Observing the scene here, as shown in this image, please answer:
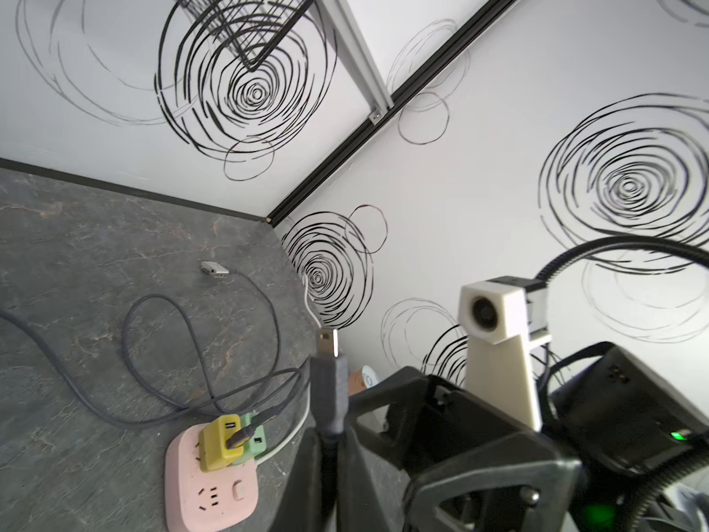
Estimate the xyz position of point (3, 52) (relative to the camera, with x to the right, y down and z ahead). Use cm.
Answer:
(-37.1, -21.1, 28.4)

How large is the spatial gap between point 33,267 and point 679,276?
3.237ft

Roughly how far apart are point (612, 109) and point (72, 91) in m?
0.90

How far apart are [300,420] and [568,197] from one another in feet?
2.18

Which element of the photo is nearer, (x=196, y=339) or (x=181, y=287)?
(x=196, y=339)

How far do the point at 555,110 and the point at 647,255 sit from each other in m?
0.32

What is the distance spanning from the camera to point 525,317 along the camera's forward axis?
18.6 cm

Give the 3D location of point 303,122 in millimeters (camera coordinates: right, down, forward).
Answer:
(-115, -291, 642)

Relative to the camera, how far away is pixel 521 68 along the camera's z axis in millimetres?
681

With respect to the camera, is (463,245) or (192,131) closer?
(192,131)

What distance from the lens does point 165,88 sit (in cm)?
41.5

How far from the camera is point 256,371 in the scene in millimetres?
480

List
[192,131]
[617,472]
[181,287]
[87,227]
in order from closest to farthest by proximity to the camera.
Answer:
[617,472] < [87,227] < [181,287] < [192,131]

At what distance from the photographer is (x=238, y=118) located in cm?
53.2

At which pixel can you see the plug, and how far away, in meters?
(328, 381), 0.085 meters

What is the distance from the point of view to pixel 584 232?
643 millimetres

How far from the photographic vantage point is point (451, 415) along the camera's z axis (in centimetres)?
20.3

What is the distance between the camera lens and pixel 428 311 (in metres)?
0.74
